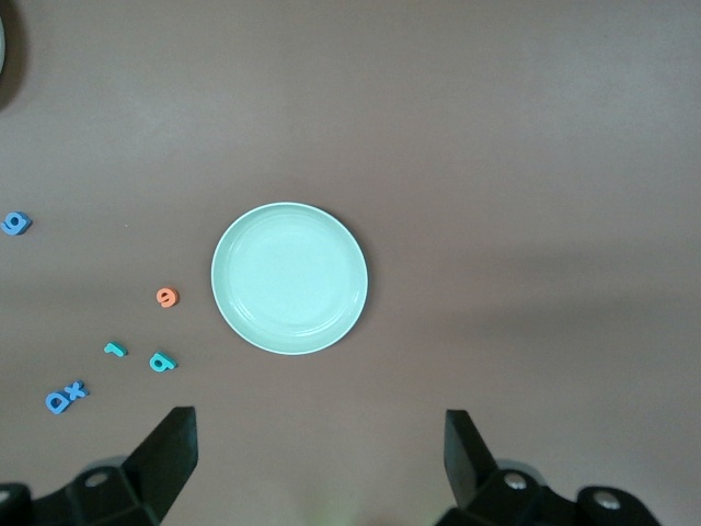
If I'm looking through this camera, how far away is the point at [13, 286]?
around 57.9 centimeters
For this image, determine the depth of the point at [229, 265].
around 54.8 centimeters
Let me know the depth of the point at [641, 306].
around 55.3 centimeters
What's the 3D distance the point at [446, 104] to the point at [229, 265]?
around 33.6 centimeters
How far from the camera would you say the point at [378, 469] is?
around 62.0 centimeters
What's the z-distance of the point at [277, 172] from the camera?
around 53.3 centimeters
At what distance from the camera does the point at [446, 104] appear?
around 50.8 centimeters
